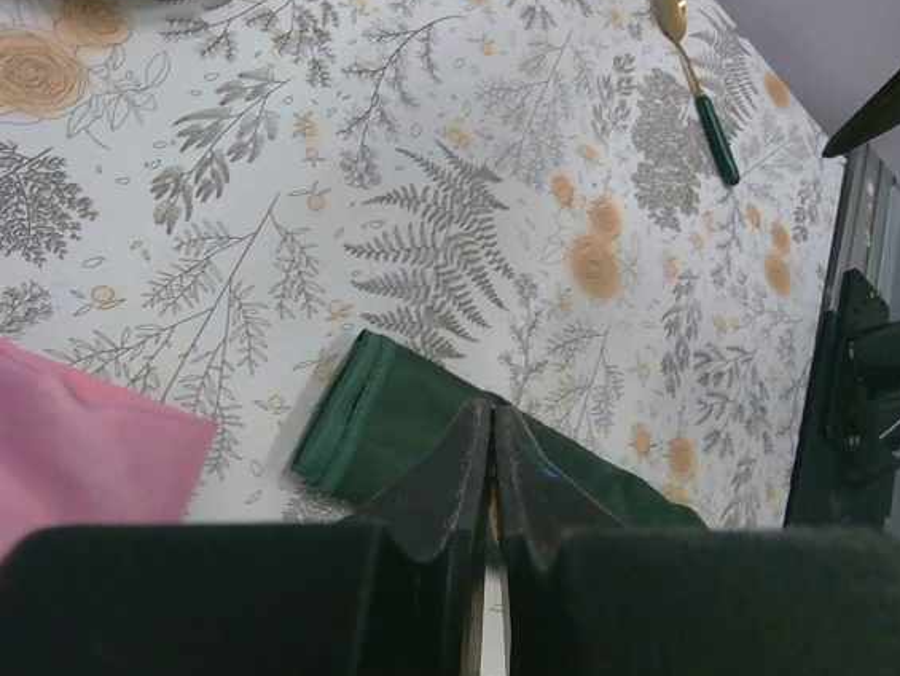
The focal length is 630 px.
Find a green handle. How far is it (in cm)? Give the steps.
Position in the image: (709, 120)
Endpoints: (699, 95), (734, 184)
Size in pixels = sqrt((734 - 699)**2 + (184 - 95)**2) = 96 px
True size ~ 8.3 cm
Depth = focal length * true size / size in pixels = 630 * 8.3 / 96 = 54.5 cm
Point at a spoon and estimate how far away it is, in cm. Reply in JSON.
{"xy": [671, 5], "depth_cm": 52.9}
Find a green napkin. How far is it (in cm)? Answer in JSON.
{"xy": [387, 407], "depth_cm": 29.0}
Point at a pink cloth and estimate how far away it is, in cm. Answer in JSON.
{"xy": [93, 451], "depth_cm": 22.3}
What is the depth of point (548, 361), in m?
0.378
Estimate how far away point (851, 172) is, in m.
0.679
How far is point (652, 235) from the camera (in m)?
0.461
